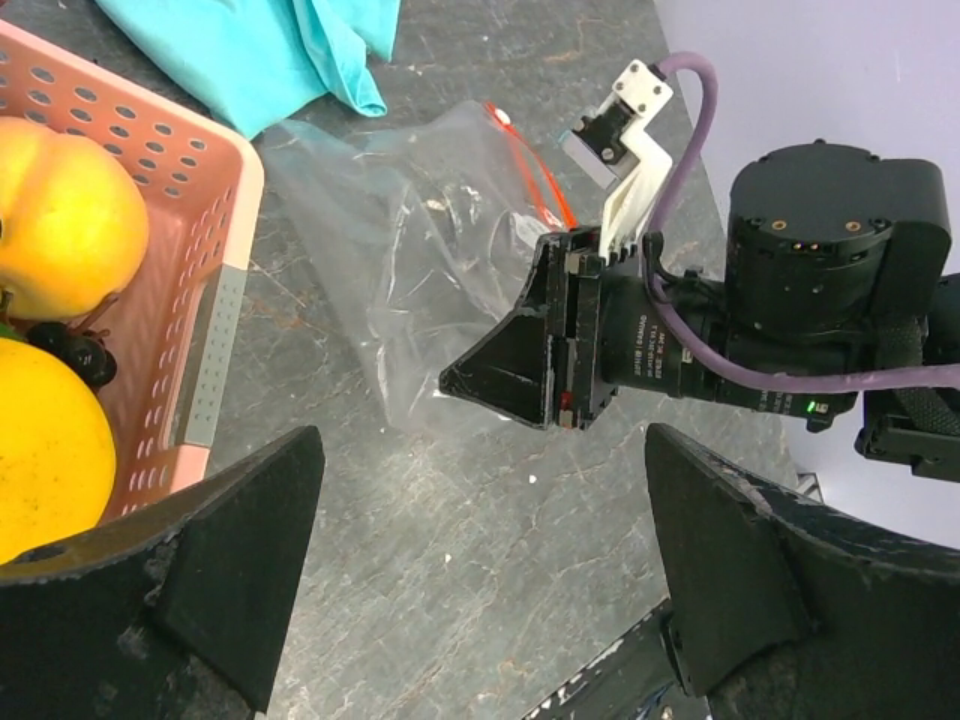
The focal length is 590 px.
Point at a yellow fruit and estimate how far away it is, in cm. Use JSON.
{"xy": [75, 228], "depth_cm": 22.1}
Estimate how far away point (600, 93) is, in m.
0.65
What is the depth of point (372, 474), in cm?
36.7
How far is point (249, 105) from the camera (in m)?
0.33
